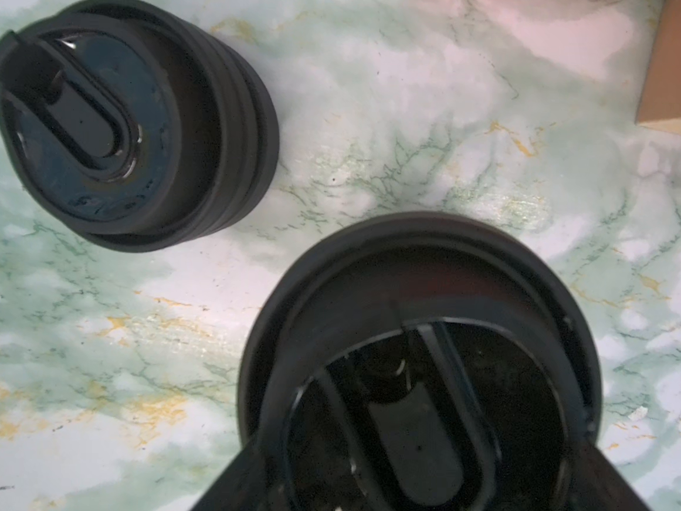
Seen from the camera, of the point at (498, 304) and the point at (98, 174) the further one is the point at (98, 174).
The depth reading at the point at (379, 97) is 183 mm.
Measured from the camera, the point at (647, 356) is 191 mm away.
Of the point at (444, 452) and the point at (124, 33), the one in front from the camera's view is the point at (444, 452).
